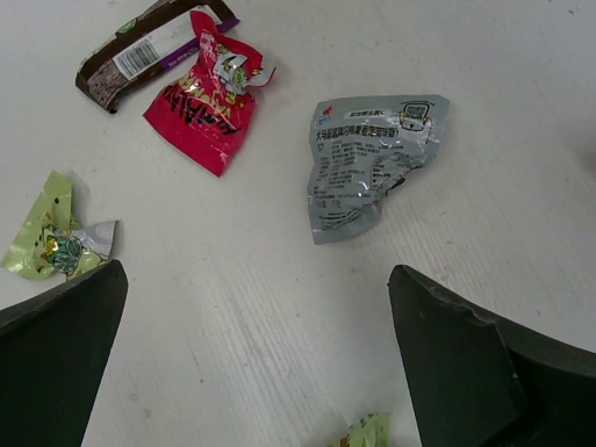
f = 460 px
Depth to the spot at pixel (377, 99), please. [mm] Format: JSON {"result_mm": 301}
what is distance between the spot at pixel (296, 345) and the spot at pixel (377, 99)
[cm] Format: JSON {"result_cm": 17.2}
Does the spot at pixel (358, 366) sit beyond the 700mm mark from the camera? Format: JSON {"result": false}
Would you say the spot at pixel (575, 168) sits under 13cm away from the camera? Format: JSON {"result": false}
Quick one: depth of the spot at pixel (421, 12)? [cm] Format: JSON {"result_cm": 32.0}
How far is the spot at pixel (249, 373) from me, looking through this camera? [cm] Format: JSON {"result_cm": 31.1}
